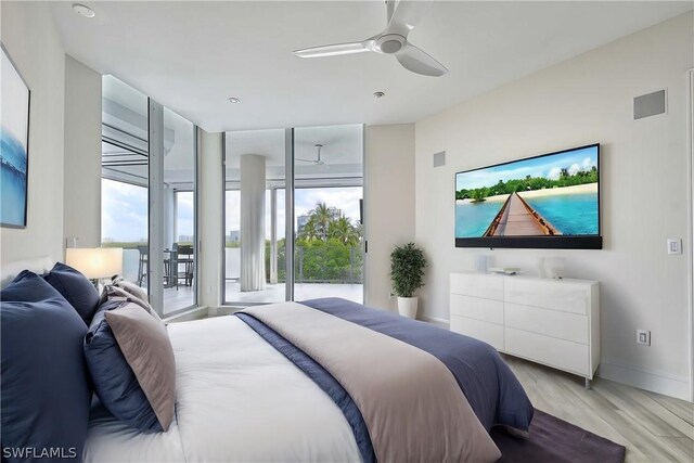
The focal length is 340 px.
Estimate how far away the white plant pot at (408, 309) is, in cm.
454.3
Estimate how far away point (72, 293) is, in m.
1.57
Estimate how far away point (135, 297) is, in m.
1.78
